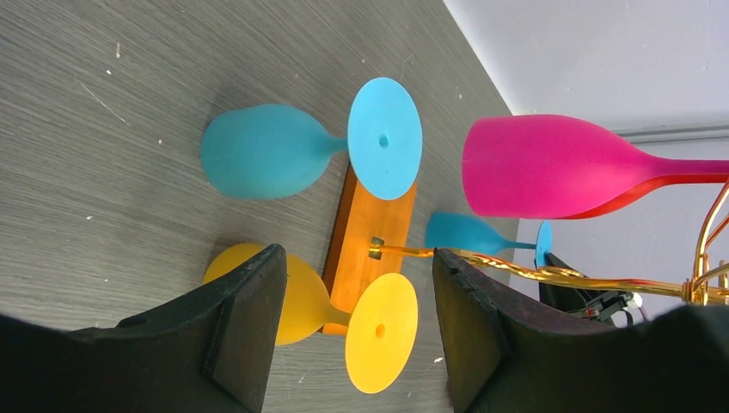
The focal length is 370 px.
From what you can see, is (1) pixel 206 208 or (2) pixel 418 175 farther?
(2) pixel 418 175

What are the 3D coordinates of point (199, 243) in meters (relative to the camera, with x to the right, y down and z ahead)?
(-0.138, 0.029, 0.308)

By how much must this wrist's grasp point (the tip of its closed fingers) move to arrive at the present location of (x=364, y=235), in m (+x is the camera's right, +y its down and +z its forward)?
(0.003, 0.013, 0.289)

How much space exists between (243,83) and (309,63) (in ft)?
0.281

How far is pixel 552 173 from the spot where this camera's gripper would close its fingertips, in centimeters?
16.7

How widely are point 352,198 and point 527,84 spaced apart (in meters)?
0.563

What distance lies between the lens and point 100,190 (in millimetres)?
255

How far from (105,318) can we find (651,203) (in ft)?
3.137

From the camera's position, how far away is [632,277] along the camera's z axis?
0.762 meters

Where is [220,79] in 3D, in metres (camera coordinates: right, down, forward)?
(-0.124, -0.111, 0.318)

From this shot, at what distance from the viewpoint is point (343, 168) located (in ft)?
1.432

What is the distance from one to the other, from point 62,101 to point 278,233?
196 millimetres

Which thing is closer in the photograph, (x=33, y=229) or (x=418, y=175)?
(x=33, y=229)

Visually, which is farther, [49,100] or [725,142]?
[725,142]

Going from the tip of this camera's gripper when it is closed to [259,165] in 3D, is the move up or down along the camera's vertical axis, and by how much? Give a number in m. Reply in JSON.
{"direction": "up", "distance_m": 0.049}

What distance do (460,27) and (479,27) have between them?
0.040m

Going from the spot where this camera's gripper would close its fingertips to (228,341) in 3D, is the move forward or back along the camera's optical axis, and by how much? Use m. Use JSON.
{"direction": "back", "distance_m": 0.064}

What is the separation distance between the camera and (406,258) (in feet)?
1.777

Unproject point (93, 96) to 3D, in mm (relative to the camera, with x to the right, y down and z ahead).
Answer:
(-184, -76, 249)

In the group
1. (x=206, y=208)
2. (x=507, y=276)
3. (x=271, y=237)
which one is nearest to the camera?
(x=206, y=208)

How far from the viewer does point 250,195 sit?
0.308 meters

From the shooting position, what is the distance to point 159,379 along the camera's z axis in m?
0.058

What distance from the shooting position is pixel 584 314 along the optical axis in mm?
483

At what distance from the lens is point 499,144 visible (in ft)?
0.869

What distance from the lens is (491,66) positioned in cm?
73.6

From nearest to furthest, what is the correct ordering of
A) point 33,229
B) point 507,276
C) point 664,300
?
point 33,229 → point 664,300 → point 507,276

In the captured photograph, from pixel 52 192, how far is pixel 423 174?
1.452 feet
